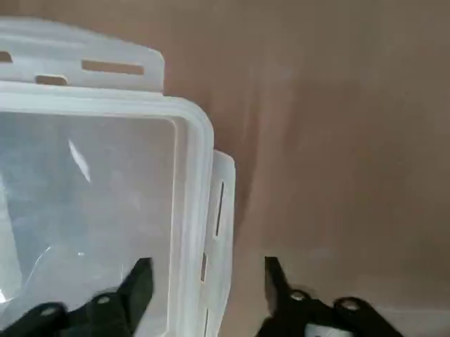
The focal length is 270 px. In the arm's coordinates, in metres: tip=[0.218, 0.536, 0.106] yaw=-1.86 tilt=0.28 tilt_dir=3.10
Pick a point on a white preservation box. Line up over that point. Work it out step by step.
White preservation box: pixel (114, 179)
Where the gripper would land: (209, 219)
Gap right in the picture ≈ -0.079 m
Gap up in the picture ≈ 0.014 m
Picture right, in the arm's axes = (cos(yaw), sin(yaw)) = (cos(-1.86), sin(-1.86)) = (-0.285, -0.958)
Picture up, in the arm's axes = (-sin(yaw), cos(yaw)) = (0.958, -0.285)
Move = gap right * picture right + gap up * picture up = -0.079 * (-0.285, -0.958) + 0.014 * (0.958, -0.285) = (0.036, 0.072) m
Target = tip + move = (0.218, 0.536) + (0.036, 0.072) = (0.254, 0.608) m
Distance to move = sqrt(0.036^2 + 0.072^2) = 0.080 m
Lined up before moving (within 0.02 m)? 0.080 >= 0.02, so no
